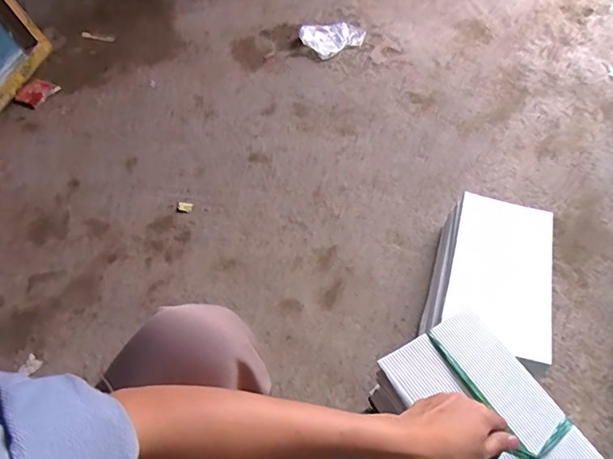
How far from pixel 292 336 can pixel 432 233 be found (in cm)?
33.1

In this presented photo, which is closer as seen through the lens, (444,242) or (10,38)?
(444,242)

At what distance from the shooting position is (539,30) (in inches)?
51.84

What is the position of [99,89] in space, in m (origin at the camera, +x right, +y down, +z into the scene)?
(-0.503, -0.341, 1.115)

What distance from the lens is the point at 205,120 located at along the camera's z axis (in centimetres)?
103.4

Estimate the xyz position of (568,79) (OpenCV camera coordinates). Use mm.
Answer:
(662, -380, 1163)

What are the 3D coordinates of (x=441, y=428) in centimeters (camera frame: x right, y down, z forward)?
(10.8, 16.0, 36.8)

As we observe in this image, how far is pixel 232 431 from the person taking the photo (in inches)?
11.68

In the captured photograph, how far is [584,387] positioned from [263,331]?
500 millimetres

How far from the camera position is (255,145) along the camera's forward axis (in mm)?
998

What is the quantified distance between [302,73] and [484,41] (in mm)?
525

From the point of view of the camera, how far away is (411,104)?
109.0 cm

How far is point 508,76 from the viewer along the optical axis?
3.859 feet

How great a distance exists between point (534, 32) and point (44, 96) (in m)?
1.30

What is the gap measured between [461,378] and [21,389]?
398mm

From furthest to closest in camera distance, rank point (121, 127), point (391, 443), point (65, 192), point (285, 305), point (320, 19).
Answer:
point (320, 19) → point (121, 127) → point (65, 192) → point (285, 305) → point (391, 443)

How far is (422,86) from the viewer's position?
1.14 meters

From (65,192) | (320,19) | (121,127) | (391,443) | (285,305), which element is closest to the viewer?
(391,443)

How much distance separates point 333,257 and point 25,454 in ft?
2.10

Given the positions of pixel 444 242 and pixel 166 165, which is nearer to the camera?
pixel 444 242

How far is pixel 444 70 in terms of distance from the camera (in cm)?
118.5

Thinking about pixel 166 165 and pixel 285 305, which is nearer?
pixel 285 305

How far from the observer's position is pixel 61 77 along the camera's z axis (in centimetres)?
110.2
